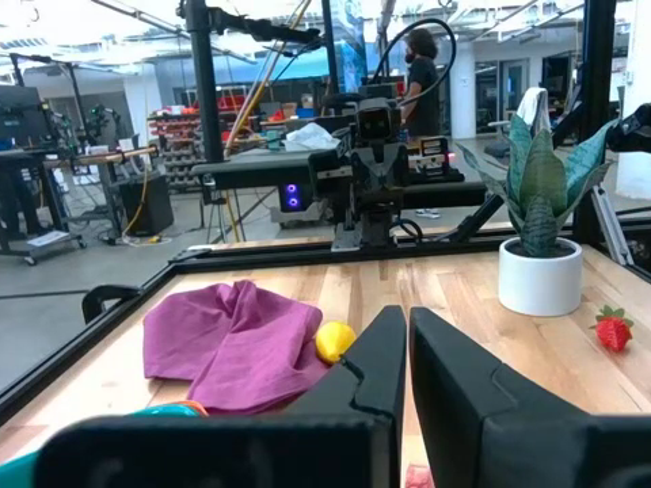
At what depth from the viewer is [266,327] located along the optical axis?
497 millimetres

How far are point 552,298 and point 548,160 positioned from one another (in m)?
0.160

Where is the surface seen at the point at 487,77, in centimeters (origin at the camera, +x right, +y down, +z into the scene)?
(169.1, -173.4, 444.6)

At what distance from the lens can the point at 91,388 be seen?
1.553 ft

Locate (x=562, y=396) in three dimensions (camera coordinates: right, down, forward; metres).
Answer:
(0.205, 0.132, 0.360)

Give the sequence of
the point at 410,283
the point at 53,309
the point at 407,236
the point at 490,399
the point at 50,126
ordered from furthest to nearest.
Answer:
1. the point at 50,126
2. the point at 53,309
3. the point at 407,236
4. the point at 410,283
5. the point at 490,399

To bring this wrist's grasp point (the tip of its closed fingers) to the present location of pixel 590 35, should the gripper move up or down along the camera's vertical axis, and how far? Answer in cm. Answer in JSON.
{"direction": "up", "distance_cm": 32.8}

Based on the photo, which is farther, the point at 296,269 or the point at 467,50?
the point at 467,50

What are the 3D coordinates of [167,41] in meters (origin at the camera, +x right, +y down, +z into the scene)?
(-1.562, -2.018, 4.524)

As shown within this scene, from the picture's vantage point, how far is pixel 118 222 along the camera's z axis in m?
3.988

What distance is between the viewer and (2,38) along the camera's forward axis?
431.7cm

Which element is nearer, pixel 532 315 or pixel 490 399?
pixel 490 399

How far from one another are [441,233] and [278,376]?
51.1 cm

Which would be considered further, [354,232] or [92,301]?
[354,232]

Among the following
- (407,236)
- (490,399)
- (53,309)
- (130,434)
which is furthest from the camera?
(53,309)

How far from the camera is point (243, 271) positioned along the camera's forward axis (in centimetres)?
76.9

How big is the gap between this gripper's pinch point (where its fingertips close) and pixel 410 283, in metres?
0.536

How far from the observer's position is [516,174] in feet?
1.723

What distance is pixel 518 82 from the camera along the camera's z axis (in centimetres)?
441.7

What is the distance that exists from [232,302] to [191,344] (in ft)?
0.224

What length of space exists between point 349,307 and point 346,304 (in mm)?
11

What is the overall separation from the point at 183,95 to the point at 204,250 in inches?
169.10

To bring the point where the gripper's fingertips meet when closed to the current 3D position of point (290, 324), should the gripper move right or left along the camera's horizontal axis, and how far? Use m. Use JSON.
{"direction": "left", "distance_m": 0.057}

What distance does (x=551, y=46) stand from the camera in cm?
421.9

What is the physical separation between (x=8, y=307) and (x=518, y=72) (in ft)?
15.417

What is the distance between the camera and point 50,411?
44.3 centimetres

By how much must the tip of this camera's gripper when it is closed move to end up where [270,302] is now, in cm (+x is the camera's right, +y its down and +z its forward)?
(-8.5, 5.1, 42.8)
